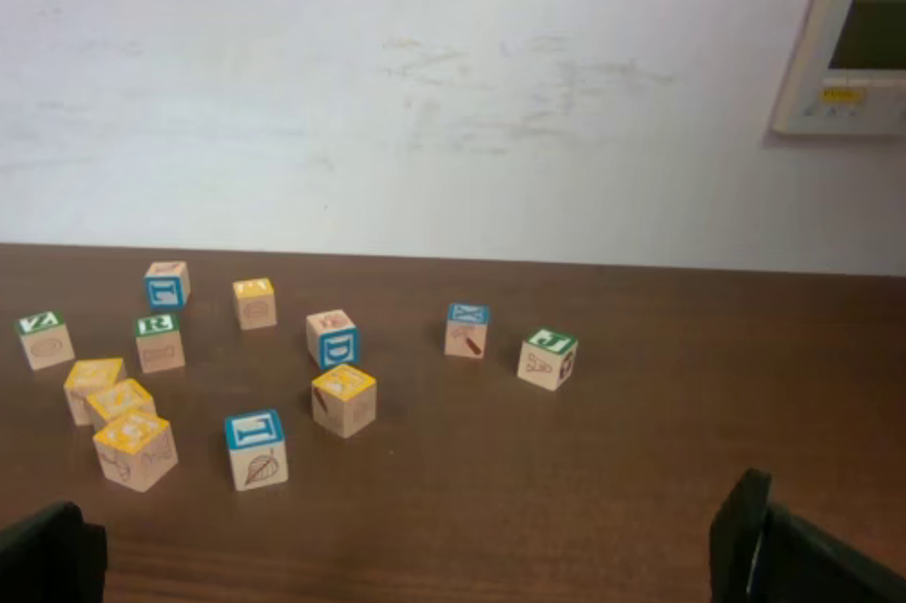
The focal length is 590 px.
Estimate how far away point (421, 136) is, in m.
0.565
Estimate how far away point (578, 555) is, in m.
0.298
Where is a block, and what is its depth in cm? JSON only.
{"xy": [256, 433], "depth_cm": 32.8}
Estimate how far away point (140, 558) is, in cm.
29.2
